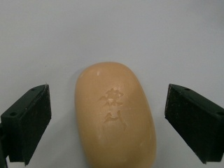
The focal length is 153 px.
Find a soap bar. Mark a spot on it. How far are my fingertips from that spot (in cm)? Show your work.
Where the fingertips would meet: pixel (105, 94), depth ≈ 11.4 cm
Soap bar: pixel (115, 115), depth ≈ 10.8 cm
Ahead = object depth - fingertip depth = 10.8 - 11.4 = -0.6 cm
Right of the fingertips ≈ 0.7 cm
Down from the fingertips ≈ 1.5 cm
Straight-line distance = √(ahead² + right² + down²) = √((-0.6)² + 0.7² + 1.5²) = 1.8 cm
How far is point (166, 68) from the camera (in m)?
0.152
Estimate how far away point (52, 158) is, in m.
0.120
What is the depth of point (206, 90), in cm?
14.2
